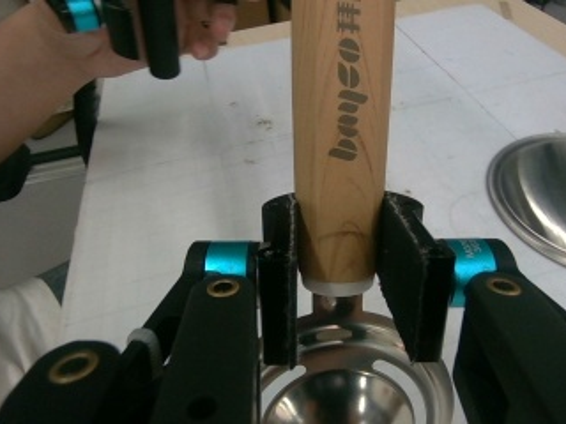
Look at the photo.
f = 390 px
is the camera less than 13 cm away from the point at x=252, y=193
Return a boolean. False
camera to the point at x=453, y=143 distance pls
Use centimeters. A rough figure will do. That's 33 cm.
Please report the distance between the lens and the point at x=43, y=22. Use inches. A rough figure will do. 11 in, roughly.
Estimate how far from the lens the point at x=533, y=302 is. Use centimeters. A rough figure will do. 6 cm or so.
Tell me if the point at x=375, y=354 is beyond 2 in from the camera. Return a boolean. True
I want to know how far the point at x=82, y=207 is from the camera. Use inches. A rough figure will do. The camera is 13 in from the point at x=82, y=207.
